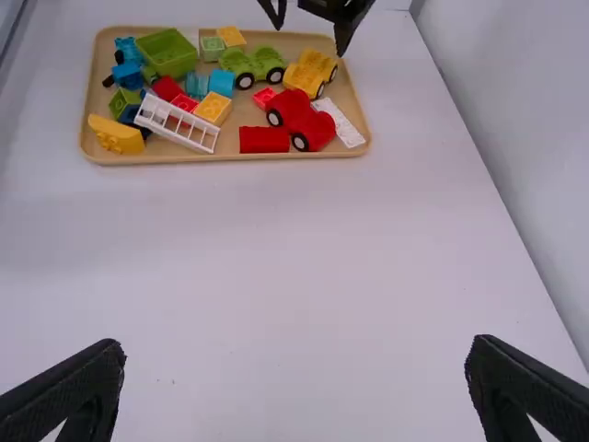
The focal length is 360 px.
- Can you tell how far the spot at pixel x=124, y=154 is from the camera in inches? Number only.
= 17.2
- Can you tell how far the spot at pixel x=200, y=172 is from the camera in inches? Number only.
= 17.7
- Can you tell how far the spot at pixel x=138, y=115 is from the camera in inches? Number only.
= 16.4
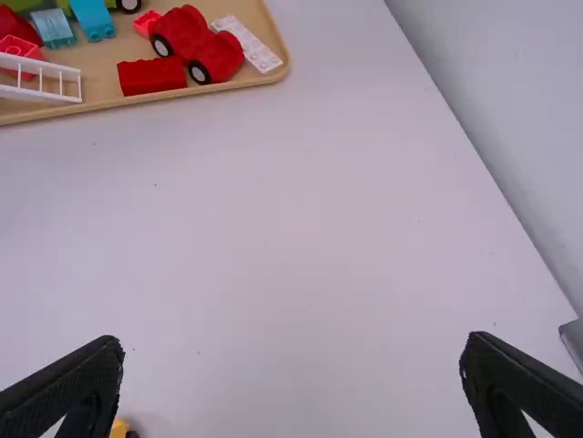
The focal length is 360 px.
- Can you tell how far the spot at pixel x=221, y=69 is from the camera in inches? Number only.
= 14.8
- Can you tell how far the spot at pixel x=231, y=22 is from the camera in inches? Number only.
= 16.6
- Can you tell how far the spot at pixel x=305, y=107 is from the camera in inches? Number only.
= 15.7
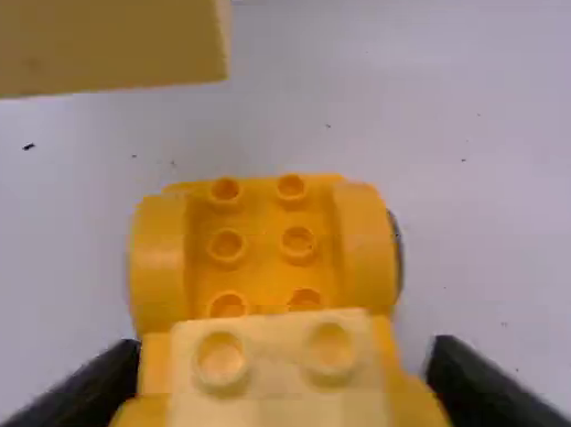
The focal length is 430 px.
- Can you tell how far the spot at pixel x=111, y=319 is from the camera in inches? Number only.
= 4.4
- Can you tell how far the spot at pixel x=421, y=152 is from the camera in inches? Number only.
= 6.0
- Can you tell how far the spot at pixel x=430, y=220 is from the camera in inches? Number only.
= 5.3
